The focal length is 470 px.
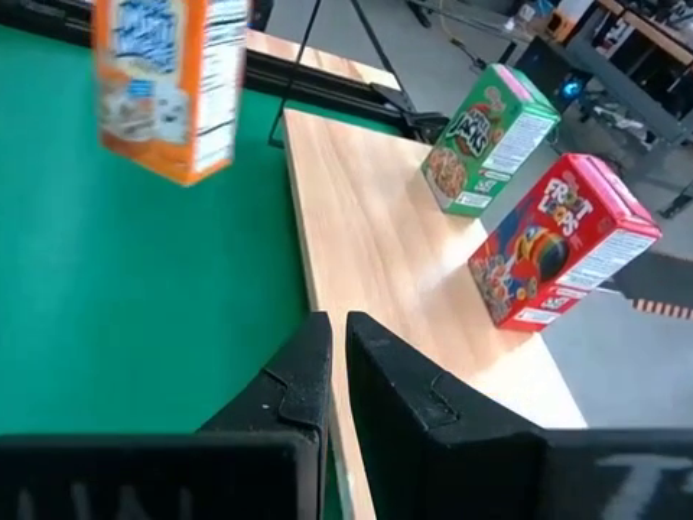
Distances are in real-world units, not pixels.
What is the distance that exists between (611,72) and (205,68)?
350.1cm

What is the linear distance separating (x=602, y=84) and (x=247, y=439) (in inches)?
146.17

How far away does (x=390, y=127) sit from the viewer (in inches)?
24.90

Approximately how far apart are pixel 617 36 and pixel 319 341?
392.8cm

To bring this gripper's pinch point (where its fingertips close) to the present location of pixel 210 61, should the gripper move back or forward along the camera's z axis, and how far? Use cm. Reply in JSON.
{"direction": "forward", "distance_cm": 12.9}

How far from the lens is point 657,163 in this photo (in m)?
2.956

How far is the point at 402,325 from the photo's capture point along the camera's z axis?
34.1cm

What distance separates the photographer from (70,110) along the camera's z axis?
0.408 meters

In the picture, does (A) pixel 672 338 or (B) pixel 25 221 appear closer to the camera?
(B) pixel 25 221

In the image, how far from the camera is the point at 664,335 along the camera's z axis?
2.108m

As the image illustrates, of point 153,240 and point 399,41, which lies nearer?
point 153,240

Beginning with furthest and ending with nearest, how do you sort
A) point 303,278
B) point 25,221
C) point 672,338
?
point 672,338, point 303,278, point 25,221

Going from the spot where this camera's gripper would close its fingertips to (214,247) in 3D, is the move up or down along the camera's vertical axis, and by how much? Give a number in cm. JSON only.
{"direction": "up", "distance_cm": 2.8}

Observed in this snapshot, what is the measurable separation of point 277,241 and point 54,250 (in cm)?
17.3

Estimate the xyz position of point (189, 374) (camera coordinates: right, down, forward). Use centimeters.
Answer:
(-9.9, 7.2, 28.9)

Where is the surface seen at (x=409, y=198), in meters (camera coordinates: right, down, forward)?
(0.058, -0.058, 0.457)

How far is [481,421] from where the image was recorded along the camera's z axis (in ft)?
0.205

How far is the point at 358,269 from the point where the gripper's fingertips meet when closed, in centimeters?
25.4

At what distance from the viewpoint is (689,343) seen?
2151 millimetres

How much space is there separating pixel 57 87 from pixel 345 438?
412mm

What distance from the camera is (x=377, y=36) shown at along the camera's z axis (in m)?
3.420

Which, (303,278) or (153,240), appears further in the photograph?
(303,278)

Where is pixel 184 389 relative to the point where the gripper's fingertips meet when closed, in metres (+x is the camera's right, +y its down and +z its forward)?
(-0.100, 0.062, 0.172)

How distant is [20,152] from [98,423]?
23.9 centimetres

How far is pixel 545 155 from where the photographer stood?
9.813 ft

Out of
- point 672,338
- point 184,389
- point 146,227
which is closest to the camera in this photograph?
point 184,389

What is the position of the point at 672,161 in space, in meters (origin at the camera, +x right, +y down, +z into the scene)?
(2.161, -0.660, 3.332)
